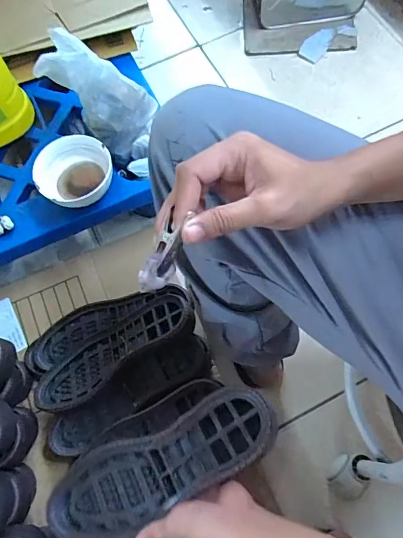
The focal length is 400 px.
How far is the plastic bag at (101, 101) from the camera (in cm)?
61.3
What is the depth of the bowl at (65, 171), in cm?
61.6
